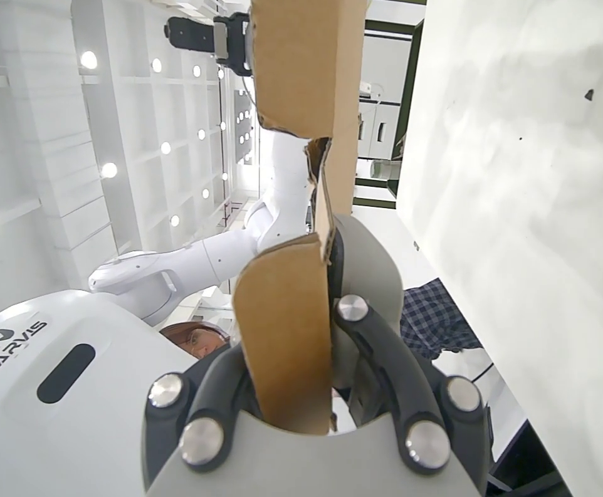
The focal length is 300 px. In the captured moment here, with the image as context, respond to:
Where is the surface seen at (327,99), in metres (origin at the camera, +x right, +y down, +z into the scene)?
(0.007, -0.040, 0.076)

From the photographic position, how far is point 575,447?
0.19m

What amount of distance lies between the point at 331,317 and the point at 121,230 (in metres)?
5.37

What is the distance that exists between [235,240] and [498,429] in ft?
2.31

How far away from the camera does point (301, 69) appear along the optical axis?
72 millimetres

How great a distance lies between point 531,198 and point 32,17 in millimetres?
5167

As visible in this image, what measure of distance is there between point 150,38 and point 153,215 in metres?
2.79

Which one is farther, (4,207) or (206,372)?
(4,207)

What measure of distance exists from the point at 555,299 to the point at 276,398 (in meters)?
0.25

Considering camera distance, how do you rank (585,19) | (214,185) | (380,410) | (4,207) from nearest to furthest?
(380,410)
(585,19)
(4,207)
(214,185)

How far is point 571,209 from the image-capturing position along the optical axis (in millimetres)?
202

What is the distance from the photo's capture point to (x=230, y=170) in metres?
6.89

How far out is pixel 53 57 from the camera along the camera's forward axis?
11.623ft

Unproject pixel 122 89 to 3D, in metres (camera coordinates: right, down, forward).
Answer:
(-2.597, -2.296, 4.284)

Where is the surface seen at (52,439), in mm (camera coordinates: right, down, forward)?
(-225, 172, 275)

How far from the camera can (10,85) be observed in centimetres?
331.9

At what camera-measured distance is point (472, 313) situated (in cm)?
35.7

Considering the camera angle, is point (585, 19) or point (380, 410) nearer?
point (380, 410)

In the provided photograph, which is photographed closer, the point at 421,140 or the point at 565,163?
the point at 565,163

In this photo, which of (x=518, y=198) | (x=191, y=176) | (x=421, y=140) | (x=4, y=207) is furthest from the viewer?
(x=191, y=176)

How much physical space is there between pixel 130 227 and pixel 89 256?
2.264ft

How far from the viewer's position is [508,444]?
22.85 inches

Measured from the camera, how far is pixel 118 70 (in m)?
4.16
